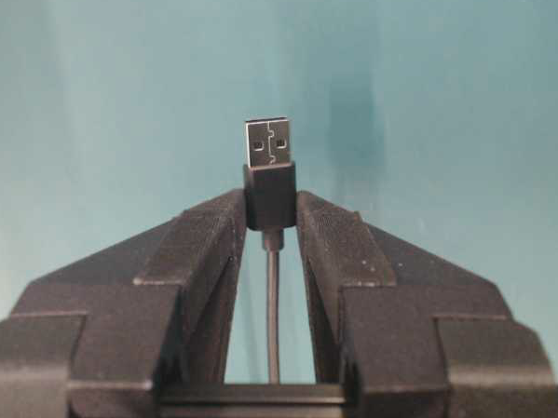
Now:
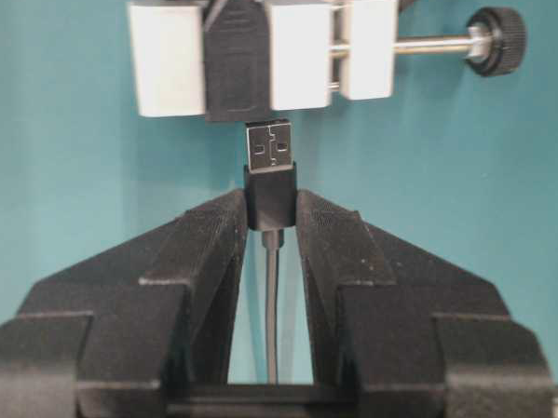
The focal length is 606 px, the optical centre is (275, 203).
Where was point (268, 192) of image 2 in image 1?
moved
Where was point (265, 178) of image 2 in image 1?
moved
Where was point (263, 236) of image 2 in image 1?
moved
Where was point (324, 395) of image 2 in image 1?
on the gripper
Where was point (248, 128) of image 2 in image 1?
moved
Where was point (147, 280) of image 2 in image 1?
on the gripper
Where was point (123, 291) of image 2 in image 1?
on the gripper
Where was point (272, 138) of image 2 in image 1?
moved
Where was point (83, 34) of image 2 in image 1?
out of view
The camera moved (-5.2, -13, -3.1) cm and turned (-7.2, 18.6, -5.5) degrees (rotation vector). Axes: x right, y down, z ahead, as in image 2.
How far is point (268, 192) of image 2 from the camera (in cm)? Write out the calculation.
Match in image 1: it moved, so can't triangulate
Depth ≈ 16.2 cm
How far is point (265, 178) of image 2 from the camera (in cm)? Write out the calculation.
Match in image 1: it moved, so can't triangulate
Depth ≈ 16.0 cm
